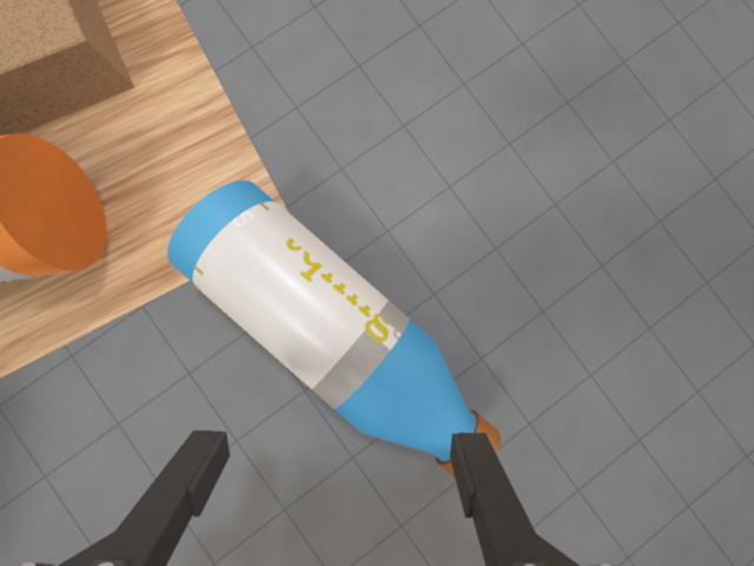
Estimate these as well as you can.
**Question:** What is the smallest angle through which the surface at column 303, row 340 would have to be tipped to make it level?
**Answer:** about 20 degrees

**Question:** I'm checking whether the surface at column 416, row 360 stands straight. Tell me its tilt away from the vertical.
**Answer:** about 57 degrees

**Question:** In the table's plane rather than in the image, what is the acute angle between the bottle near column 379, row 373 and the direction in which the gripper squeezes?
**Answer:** about 41 degrees

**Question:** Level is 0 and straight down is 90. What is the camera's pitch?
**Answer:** about 85 degrees

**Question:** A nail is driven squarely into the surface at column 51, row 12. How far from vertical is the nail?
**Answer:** about 0 degrees

